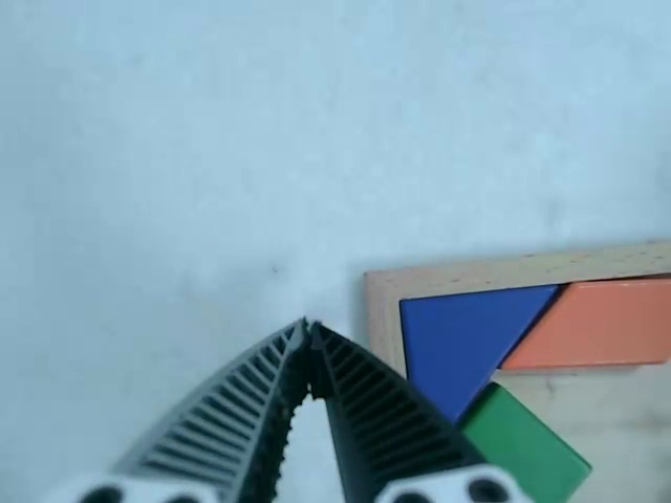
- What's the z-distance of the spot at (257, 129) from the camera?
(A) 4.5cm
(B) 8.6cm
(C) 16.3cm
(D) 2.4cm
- C
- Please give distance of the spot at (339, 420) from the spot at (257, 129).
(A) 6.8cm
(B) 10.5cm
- B
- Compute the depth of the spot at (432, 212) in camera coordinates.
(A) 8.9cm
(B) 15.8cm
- B
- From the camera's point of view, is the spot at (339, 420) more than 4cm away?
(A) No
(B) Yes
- B
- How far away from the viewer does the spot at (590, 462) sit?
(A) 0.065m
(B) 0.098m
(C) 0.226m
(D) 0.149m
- D
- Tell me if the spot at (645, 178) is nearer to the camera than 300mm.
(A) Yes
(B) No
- A
